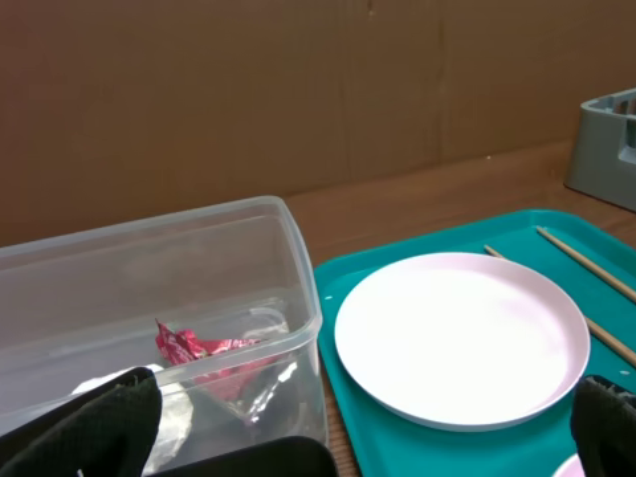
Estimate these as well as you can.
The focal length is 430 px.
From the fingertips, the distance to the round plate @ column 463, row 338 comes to 0.257 m.
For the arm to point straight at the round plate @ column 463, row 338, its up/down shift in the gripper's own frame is 0.145 m down.
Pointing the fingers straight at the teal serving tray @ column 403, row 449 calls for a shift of 0.023 m right and 0.161 m down.
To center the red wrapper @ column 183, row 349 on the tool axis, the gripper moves 0.146 m left and 0.155 m down.
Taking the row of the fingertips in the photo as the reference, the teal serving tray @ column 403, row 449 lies below it.
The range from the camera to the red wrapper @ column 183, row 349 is 0.341 m.
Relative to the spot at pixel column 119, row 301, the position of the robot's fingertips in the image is lower.
